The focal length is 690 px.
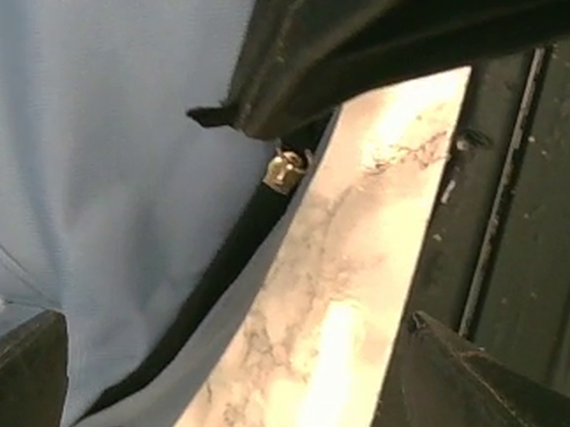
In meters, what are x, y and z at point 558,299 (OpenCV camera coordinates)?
(0.130, 0.041, 0.331)

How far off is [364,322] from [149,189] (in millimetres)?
149

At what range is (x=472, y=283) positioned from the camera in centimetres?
33.0

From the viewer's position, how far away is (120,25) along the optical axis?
19.4 cm

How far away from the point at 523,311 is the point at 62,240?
0.225m

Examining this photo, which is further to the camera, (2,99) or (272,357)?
(272,357)

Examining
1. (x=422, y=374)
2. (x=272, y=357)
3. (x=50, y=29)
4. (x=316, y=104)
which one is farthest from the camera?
(x=272, y=357)

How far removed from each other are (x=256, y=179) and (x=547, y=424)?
14.1 cm

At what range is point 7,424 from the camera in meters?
0.110

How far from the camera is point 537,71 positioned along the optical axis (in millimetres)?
340

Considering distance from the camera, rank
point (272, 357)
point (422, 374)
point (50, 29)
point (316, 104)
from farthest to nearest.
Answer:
point (272, 357) > point (50, 29) > point (316, 104) > point (422, 374)

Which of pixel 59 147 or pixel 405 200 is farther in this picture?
pixel 405 200

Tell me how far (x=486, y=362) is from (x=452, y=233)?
0.733 ft

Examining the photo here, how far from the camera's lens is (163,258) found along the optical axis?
0.204 metres

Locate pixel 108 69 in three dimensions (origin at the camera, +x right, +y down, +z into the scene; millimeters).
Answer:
(-50, -40, 195)

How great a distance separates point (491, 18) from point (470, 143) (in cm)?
20.0

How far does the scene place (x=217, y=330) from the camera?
21.8 cm

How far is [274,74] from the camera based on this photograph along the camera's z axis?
142 millimetres

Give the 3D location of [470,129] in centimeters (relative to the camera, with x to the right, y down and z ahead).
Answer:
(8.9, -4.0, 33.6)

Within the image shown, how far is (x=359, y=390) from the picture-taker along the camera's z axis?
316 mm

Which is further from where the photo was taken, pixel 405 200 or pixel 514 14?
pixel 405 200

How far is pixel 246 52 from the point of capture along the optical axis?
149 millimetres

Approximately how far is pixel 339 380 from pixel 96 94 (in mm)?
180
